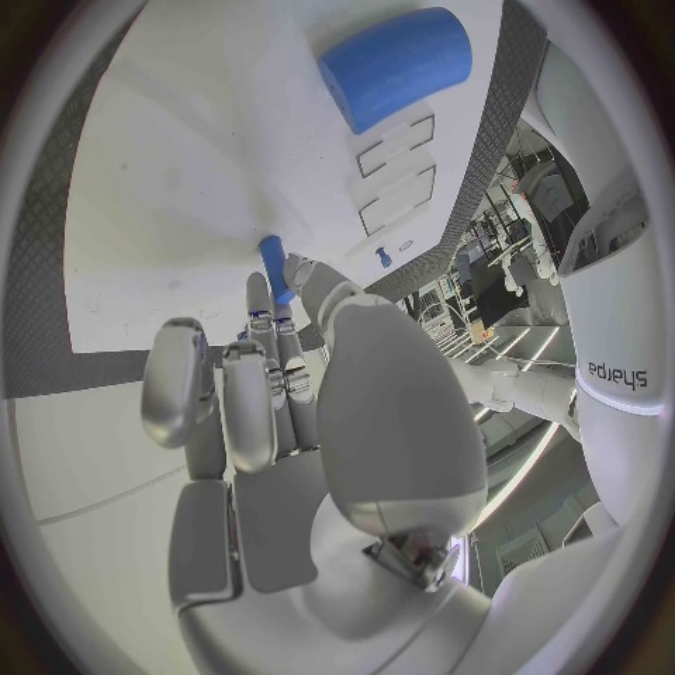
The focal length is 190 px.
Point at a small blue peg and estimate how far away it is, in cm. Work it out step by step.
Position in the image: (274, 269)
Edges: (267, 236), (286, 302)
Apparent size = sqrt((286 - 267)^2 + (302 - 236)^2) = 69 px
Real size: about 4.4 cm
Distance from the camera = focal length * real size / apparent size = 190 * 4.4 / 69 = 12.1 cm
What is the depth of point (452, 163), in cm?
12.9
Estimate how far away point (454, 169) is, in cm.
13.8
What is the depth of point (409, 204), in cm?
14.1
